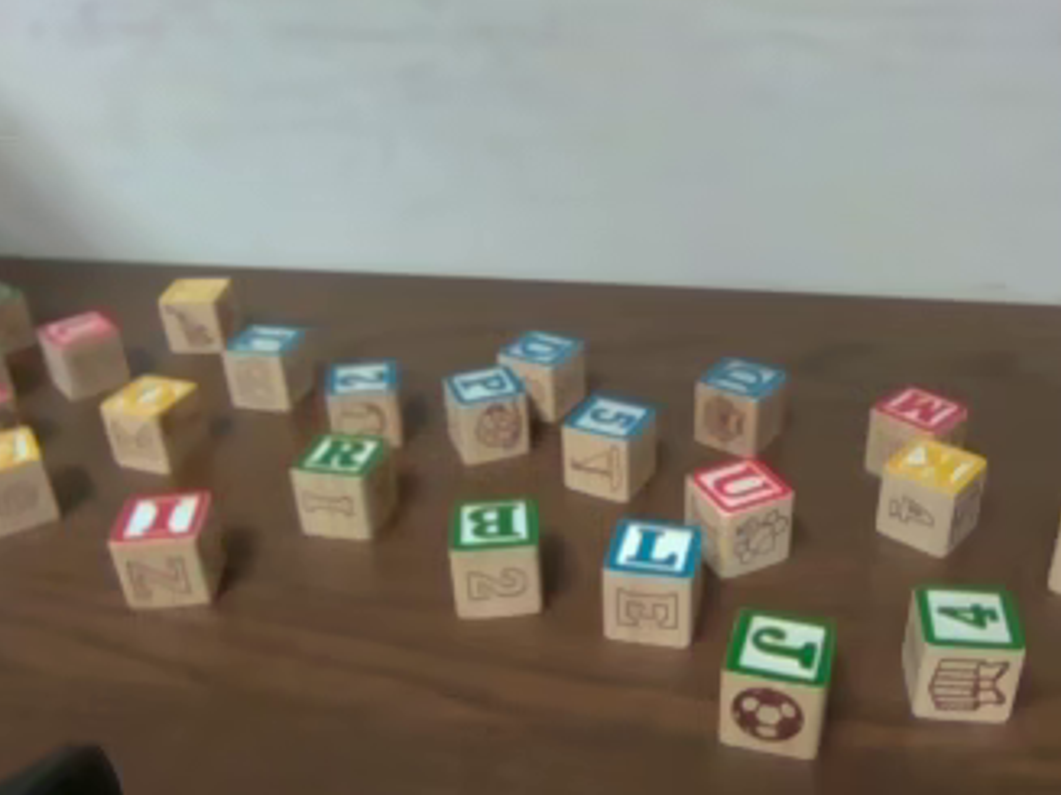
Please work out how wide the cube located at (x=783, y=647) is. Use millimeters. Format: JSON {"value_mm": 29}
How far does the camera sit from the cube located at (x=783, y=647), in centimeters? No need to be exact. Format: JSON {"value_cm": 31}
